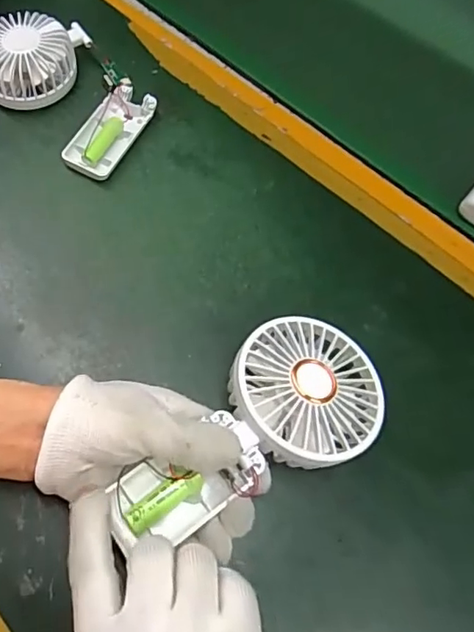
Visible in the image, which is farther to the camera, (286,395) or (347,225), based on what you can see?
(347,225)

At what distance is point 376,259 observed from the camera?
17.39 inches

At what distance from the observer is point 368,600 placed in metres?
0.35

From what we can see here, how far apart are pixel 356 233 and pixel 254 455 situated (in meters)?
0.21

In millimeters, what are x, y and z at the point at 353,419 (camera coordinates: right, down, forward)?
(60, 55, 340)

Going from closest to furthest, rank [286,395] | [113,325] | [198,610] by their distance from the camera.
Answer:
[198,610] → [286,395] → [113,325]

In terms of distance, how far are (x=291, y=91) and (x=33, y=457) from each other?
1.349ft

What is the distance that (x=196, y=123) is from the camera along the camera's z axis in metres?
0.45

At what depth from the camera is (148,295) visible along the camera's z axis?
1.275ft

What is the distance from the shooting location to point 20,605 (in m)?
0.31

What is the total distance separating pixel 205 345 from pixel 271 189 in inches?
5.88

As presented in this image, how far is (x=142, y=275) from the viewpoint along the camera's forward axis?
1.288 feet

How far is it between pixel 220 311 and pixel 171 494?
13.5 cm

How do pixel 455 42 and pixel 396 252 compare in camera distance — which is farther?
pixel 455 42

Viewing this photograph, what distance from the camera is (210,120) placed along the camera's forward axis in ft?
1.49

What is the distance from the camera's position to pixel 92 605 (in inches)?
9.72

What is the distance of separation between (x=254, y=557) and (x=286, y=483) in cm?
4.7

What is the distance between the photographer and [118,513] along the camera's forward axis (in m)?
0.31

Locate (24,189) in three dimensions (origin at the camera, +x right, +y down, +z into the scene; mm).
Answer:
(-178, -107, 399)

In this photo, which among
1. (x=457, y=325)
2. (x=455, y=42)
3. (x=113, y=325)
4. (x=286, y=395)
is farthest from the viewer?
(x=455, y=42)

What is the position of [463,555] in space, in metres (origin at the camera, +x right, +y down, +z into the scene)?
(0.122, 0.134, 0.369)

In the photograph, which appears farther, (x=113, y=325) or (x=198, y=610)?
(x=113, y=325)

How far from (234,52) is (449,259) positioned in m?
0.30
